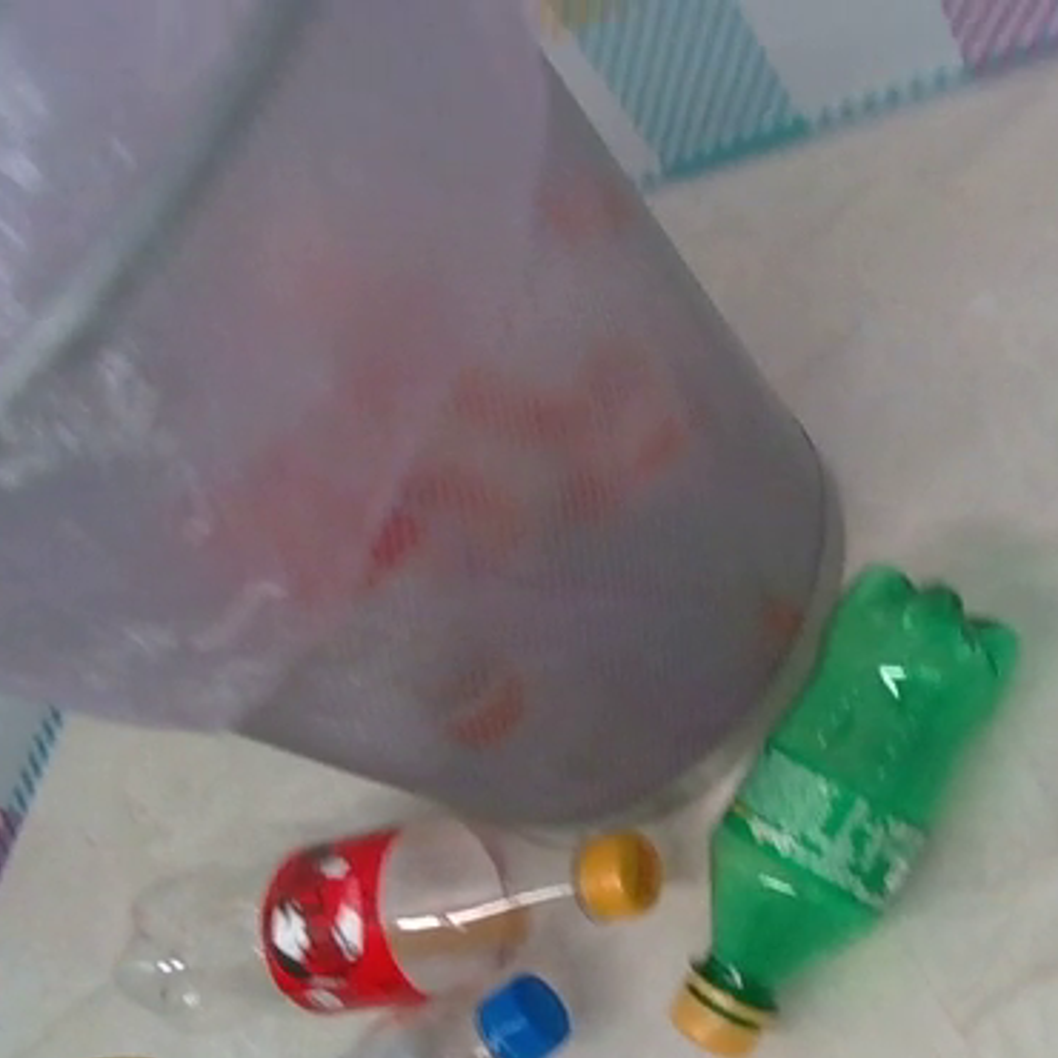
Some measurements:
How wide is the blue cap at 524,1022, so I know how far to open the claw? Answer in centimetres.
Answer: 2.9 centimetres
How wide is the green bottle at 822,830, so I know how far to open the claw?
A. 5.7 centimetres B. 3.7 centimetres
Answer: A.
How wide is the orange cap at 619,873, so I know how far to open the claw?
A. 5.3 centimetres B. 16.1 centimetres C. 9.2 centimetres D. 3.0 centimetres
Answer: D.
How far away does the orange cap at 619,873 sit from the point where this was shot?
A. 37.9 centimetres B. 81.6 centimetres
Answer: A.
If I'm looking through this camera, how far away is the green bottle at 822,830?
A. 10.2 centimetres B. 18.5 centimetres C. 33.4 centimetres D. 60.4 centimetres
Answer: C.
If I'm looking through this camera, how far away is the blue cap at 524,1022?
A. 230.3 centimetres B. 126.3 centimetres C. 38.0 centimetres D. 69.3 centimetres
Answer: C.
